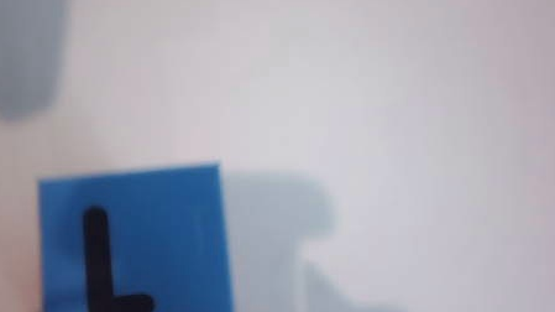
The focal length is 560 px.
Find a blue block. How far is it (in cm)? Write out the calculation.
Location: (165, 216)
Edges: (43, 276), (226, 259)
Apparent size = sqrt((226 - 43)^2 + (276 - 259)^2) = 184 px
Actual size ≈ 4.7 cm
Distance from the camera = focal length * actual size / apparent size = 560 * 4.7 / 184 = 14.3 cm
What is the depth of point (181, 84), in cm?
26.4
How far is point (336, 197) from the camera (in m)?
0.258
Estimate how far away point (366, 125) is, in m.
0.267
